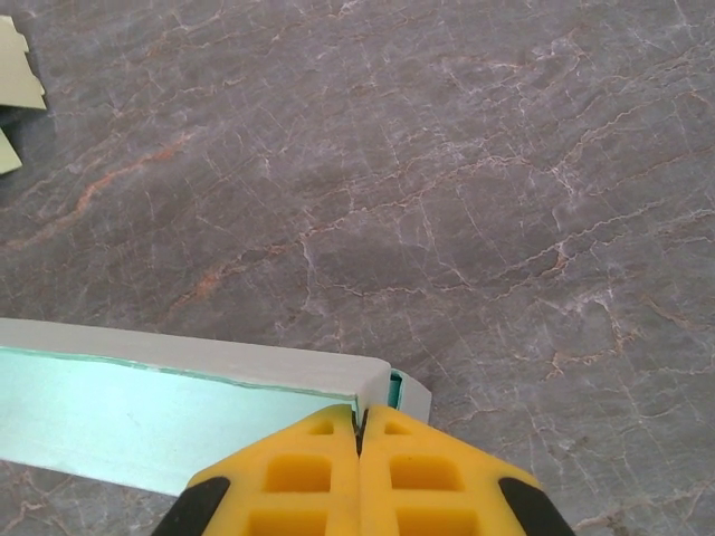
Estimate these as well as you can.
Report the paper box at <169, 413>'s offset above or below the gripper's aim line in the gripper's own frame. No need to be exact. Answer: It's 21 mm down.
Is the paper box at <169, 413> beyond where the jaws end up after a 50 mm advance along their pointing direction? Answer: No
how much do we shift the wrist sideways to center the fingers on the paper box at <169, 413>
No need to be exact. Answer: Just about 56 mm to the left.
